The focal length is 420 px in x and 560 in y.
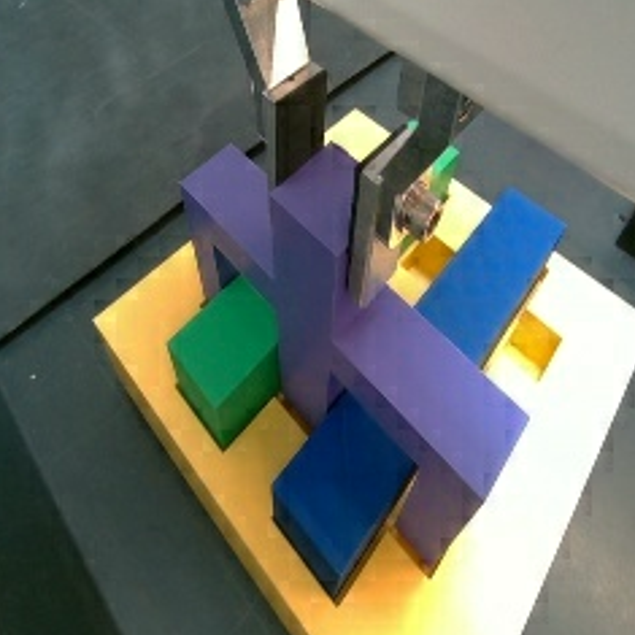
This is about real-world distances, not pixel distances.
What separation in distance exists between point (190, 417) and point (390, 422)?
106 mm

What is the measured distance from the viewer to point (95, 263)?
309 mm

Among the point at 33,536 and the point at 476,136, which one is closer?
the point at 33,536

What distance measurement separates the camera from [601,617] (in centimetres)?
22.4

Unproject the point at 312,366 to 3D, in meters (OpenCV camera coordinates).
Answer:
(-0.002, 0.015, 0.176)

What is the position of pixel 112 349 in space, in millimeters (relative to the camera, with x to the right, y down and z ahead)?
(-113, 13, 228)

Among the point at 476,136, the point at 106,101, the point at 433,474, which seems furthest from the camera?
the point at 476,136

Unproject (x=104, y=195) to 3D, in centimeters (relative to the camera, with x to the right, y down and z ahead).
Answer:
(-16.0, -6.9, 31.1)

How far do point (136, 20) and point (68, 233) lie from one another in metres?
0.136

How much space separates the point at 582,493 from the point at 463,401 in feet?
0.547

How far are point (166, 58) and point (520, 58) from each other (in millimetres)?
338

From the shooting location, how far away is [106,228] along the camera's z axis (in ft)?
1.027

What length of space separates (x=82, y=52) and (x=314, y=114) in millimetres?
253

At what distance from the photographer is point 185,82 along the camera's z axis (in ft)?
1.133

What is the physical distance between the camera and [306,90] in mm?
133

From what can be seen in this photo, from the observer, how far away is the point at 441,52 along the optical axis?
70 mm

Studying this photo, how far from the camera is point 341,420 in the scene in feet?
0.582

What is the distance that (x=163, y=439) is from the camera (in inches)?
9.04

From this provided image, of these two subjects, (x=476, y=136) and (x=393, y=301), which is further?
(x=476, y=136)

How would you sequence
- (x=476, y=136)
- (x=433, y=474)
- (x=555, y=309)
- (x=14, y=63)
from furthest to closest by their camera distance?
(x=476, y=136), (x=14, y=63), (x=555, y=309), (x=433, y=474)

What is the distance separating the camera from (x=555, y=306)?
253 millimetres

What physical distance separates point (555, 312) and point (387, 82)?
0.296 metres
